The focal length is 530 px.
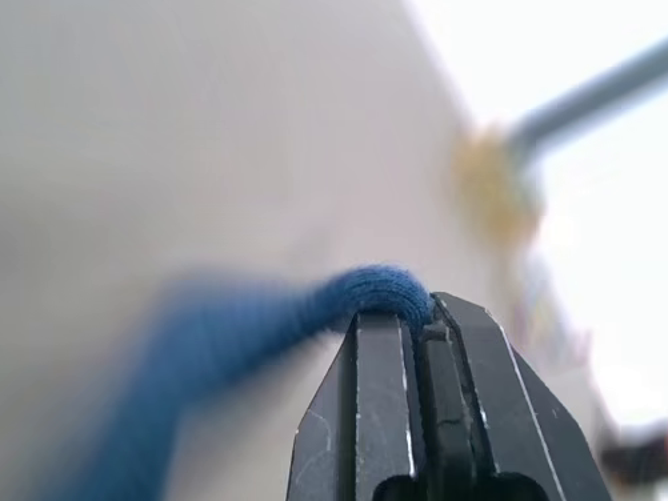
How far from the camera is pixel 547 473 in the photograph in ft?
0.184

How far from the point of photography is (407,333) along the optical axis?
0.079 meters

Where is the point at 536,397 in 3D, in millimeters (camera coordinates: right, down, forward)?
(26, 19, 65)

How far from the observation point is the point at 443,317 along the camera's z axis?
0.083m

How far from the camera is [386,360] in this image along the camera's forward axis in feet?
0.231

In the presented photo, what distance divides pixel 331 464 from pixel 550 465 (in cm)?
2.4

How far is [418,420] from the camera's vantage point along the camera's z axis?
63 millimetres

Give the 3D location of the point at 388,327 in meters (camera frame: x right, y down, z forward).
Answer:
(0.008, 0.011, 0.078)

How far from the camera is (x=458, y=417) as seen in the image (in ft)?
0.206

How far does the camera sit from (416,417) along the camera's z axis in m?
0.064

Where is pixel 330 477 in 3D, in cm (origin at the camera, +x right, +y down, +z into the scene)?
(0.0, 2.5, 5.8)

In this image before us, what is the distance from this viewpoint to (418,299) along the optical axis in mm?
84

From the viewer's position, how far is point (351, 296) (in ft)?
0.288
